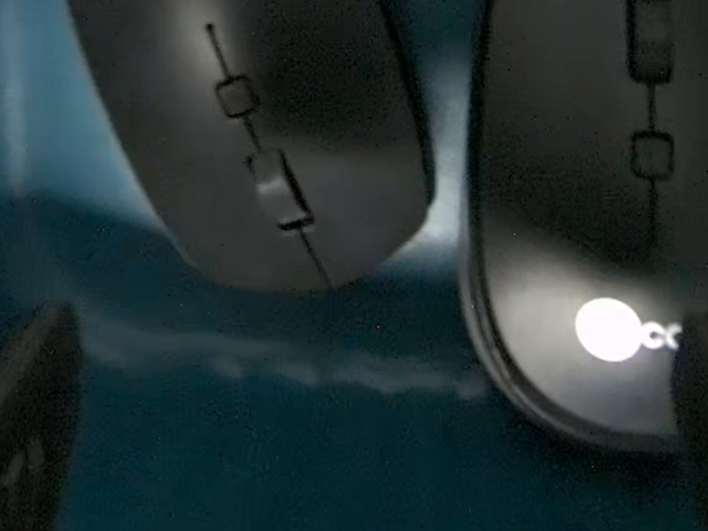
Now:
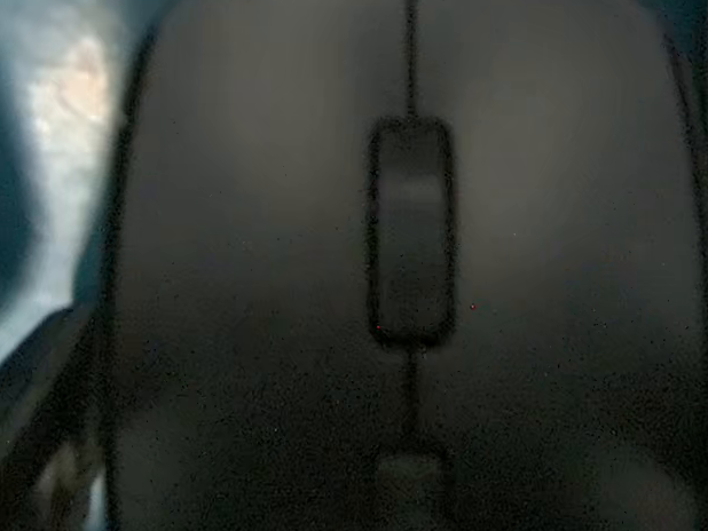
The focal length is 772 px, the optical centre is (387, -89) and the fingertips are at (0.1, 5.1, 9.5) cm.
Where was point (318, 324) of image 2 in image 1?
[603, 69]
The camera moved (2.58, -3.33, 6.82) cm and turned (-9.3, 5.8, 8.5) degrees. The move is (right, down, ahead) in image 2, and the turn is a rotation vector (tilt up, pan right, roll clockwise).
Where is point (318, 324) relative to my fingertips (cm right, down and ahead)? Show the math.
Match in image 1: (603, 69)
Lens distortion: small
With the camera's turn undone = (603, 69) rotated by (9.3, -5.8, -8.5) degrees = (529, -87)
Shift in y = -87 - 324 = -411 px
Pixels from centre = -87 - (-89) = 2 px
Depth = (focal length · move down - pixels from centre · move ahead) / shift = (772 · (-3.33) - 2 · 6.82) / (-411) = (-2570.76 - 13.64) / (-411) = -2584.4 / (-411) = 6.3 cm
Right of the camera ≈ -0.6 cm
Down from the camera ≈ 3.1 cm
Offset = (right, down, depth) - fingertips = (-0.6, 3.1, 6.3) - (0.1, 5.1, 9.5) = (-0.7, -2.0, -3.2) cm
Between the fingers? no
